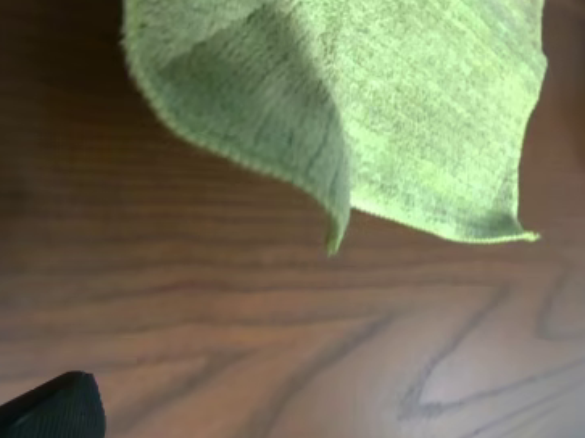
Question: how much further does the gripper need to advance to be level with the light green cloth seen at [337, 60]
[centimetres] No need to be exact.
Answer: 14

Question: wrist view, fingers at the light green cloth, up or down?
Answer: up

